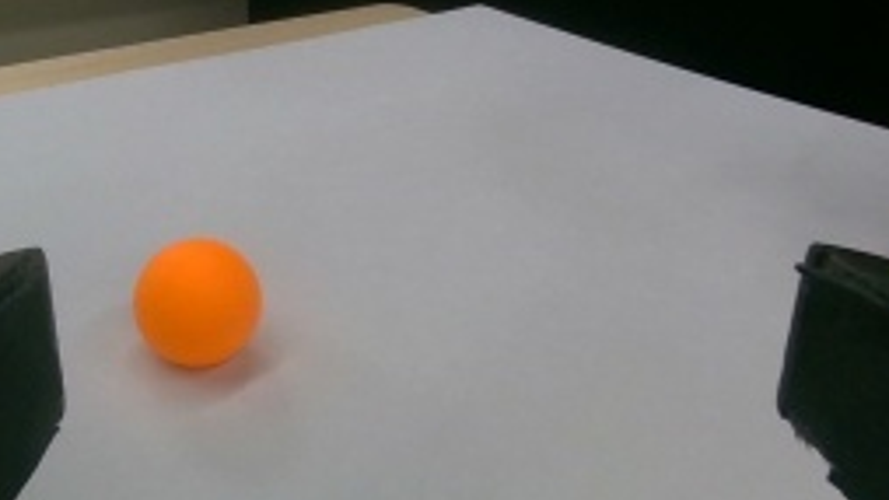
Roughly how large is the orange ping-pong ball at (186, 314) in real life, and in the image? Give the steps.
True size ≈ 3.9 cm
Edge pixels: (153, 348), (244, 257)
Size in the image = √((244 − 153)² + (348 − 257)²) = 129 px
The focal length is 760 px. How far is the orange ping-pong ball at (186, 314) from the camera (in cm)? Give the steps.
Depth = focal length × true size ÷ size in the image = 760 × 3.9 ÷ 129 = 23.0 cm
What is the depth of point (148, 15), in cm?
167.8
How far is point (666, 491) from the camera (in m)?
0.216
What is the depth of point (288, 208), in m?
0.338
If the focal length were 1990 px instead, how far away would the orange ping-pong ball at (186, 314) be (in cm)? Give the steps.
Depth = focal length × true size ÷ size in the image = 1990 × 3.9 ÷ 129 = 60.2 cm
